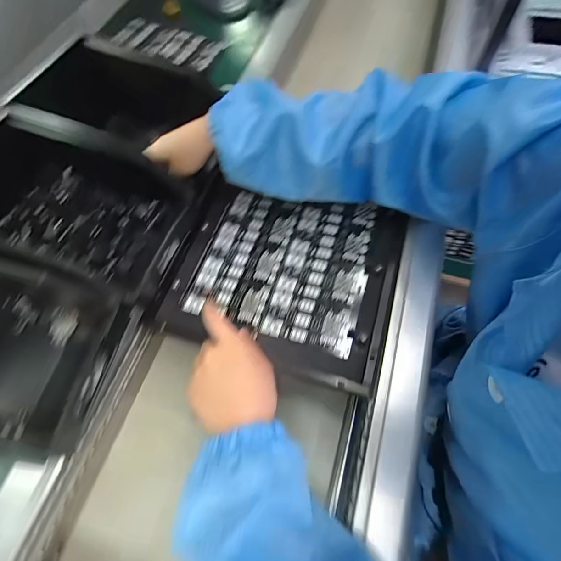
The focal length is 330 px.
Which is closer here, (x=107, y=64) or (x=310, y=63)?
(x=107, y=64)

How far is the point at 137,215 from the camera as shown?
0.433m

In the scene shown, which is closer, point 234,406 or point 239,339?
point 234,406

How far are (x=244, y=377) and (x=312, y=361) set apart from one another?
0.343ft

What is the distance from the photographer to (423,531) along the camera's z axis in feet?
1.339

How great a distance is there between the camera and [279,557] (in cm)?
20.4

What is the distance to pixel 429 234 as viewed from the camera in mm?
444

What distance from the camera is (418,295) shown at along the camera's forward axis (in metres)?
0.451

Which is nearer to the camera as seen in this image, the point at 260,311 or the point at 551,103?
the point at 551,103

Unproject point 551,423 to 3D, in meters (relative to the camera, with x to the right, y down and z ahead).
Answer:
(0.148, 0.078, 0.181)

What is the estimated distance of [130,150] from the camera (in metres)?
0.377

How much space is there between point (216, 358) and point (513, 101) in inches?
13.40

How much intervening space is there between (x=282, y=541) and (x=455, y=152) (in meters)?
0.357

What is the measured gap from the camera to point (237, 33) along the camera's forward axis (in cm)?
85.3

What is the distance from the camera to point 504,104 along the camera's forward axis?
11.16 inches

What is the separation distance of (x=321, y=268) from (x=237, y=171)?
6.21 inches

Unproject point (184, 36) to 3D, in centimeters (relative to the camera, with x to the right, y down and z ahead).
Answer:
(-19.1, -48.3, 65.7)

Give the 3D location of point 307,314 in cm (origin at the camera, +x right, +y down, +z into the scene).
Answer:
(3.2, 4.1, 40.1)

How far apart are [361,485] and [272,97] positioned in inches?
16.28

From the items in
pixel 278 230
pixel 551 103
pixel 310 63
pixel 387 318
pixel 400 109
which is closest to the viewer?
pixel 551 103

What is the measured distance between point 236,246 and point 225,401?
8.96 inches

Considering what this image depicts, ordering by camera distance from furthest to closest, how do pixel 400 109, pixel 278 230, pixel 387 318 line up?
1. pixel 278 230
2. pixel 387 318
3. pixel 400 109

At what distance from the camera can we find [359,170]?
1.240 feet
